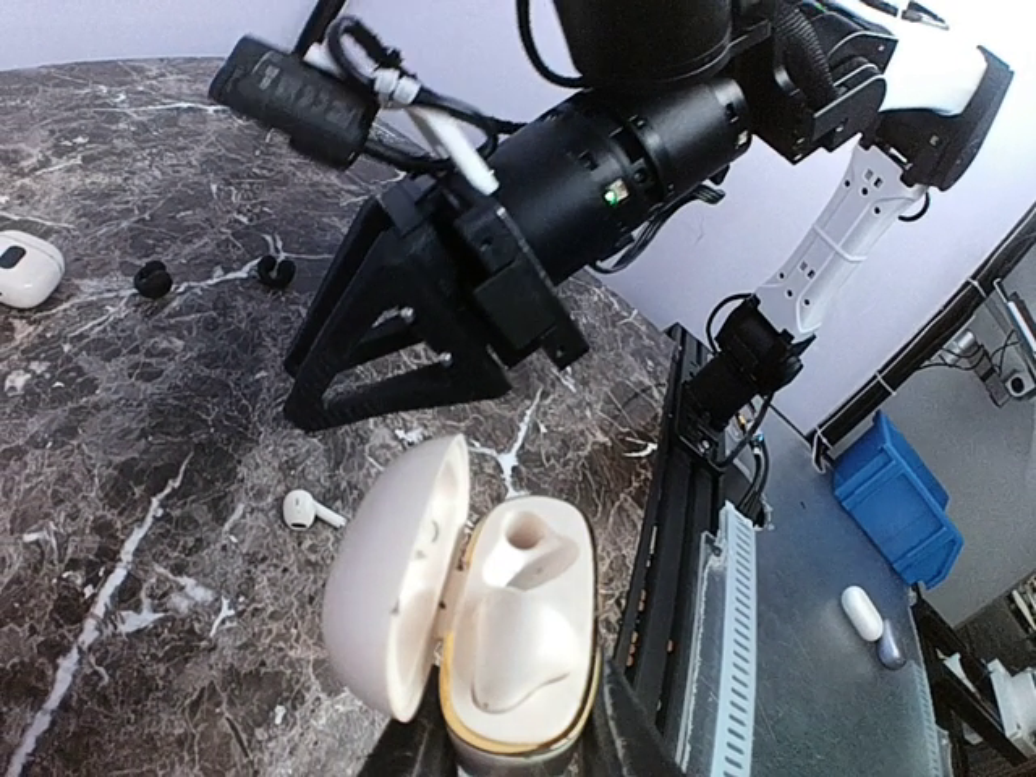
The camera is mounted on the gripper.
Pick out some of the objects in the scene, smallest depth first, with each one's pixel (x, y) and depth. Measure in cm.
white wireless earbud: [301, 510], 23.7 cm
black ear tip: [152, 280], 27.2 cm
black ear tip: [274, 274], 34.7 cm
blue plastic bin: [881, 481], 63.5 cm

